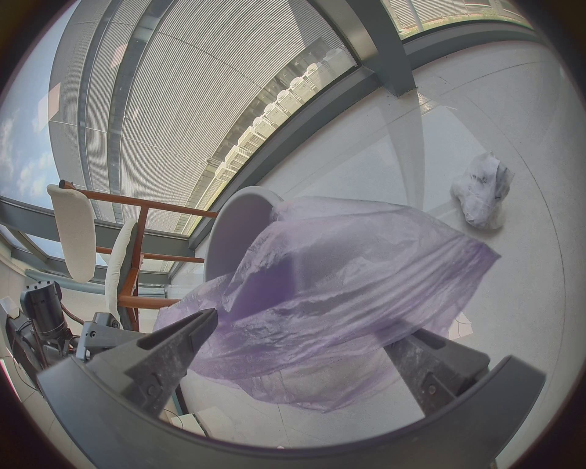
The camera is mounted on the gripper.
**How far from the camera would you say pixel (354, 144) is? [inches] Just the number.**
13.9

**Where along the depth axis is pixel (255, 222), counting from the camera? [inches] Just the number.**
9.0

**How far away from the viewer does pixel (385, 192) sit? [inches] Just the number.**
11.6

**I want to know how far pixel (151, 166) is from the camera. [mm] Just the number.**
508

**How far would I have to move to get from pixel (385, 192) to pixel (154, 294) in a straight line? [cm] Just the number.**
327.4

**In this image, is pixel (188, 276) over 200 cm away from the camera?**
No.

